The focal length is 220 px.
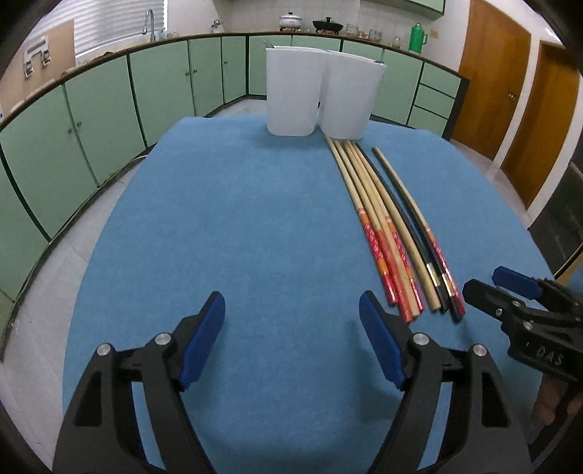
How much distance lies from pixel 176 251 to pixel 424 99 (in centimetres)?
220.6

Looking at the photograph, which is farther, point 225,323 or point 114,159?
point 114,159

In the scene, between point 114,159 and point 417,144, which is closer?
point 417,144

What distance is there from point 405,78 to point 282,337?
85.30 inches

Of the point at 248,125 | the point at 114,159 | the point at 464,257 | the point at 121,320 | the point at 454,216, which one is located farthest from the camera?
the point at 114,159

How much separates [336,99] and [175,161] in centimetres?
21.7

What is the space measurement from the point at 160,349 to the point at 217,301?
0.044 meters

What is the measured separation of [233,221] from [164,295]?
0.082m

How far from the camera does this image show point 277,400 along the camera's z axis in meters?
0.098

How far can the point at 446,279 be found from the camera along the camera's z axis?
0.486 ft

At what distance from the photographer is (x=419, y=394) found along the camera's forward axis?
0.045m

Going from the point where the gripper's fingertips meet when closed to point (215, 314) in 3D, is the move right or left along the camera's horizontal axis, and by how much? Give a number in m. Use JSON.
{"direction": "left", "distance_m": 0.037}

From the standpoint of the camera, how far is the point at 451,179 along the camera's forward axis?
261 millimetres

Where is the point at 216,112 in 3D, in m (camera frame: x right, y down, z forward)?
(-0.685, -1.141, 1.712)

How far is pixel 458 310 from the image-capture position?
131mm

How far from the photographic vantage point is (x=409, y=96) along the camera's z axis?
4.921ft

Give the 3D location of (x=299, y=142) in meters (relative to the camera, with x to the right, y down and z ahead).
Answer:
(0.009, -0.127, 0.274)

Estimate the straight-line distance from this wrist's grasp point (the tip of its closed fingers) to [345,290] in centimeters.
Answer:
3.8

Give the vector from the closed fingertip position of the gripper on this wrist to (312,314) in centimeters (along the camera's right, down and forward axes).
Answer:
(1.2, 1.2, 0.3)

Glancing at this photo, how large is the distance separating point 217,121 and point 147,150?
50.05 inches

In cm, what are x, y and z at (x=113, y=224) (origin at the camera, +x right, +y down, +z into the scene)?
(-18.0, -1.5, 17.0)

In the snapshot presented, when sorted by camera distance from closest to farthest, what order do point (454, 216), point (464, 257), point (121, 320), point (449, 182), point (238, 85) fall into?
point (121, 320), point (464, 257), point (454, 216), point (449, 182), point (238, 85)

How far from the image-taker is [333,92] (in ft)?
0.766

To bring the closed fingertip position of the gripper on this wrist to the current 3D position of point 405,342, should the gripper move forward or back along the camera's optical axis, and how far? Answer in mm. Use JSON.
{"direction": "back", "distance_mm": 58}

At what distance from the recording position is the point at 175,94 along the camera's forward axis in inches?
45.34

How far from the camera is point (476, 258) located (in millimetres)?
168

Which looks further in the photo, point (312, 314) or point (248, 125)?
point (248, 125)
